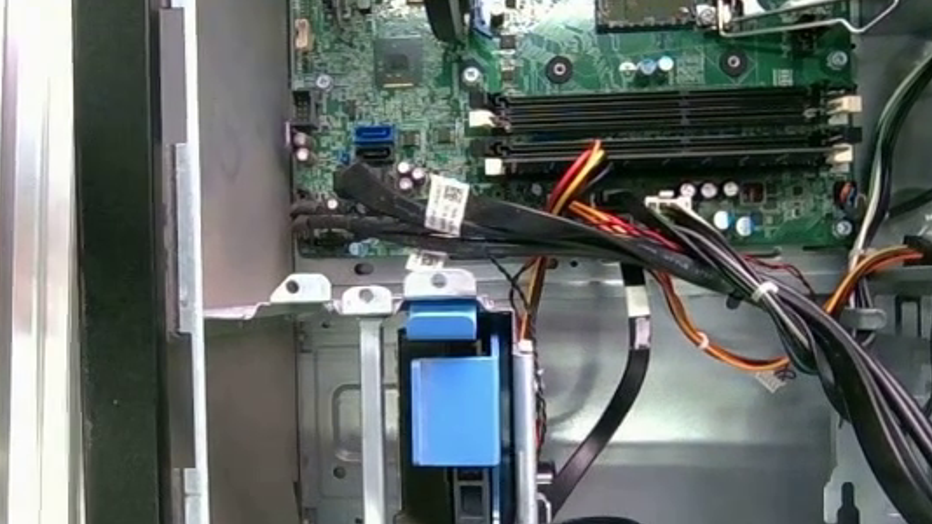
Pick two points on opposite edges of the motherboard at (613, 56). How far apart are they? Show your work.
Physical span ≈ 24.3 cm
Edge pixels: (292, 56), (852, 56)
Apparent span = 852 − 292 = 560 px
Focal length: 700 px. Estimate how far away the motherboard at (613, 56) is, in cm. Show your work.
Distance from the camera = focal length × physical span ÷ apparent span = 700 × 24.3 ÷ 560 = 30.4 cm
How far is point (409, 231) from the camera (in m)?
0.25
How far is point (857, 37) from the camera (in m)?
0.30
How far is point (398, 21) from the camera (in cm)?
30.8
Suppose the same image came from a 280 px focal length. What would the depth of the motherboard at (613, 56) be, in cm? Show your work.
Distance from the camera = focal length × physical span ÷ apparent span = 280 × 24.3 ÷ 560 = 12.2 cm
